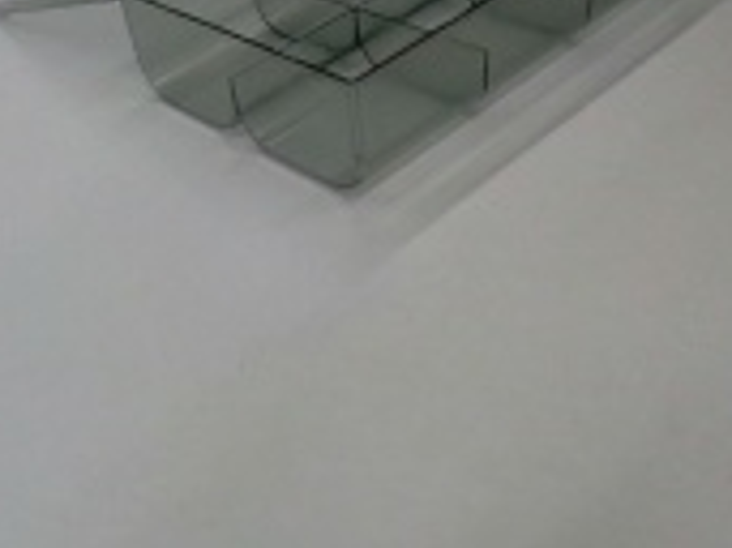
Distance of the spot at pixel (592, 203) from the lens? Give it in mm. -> 293 millimeters or so.
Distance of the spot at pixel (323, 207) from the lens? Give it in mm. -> 302 millimeters or so.
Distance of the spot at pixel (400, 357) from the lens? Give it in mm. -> 251 millimeters or so.
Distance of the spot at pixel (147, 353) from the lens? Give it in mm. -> 260 millimeters or so.
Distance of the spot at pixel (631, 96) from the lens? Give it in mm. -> 335 millimeters or so.
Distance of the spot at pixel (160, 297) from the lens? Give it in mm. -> 277 millimeters or so.
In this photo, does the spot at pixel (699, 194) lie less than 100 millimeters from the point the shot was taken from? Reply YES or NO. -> NO
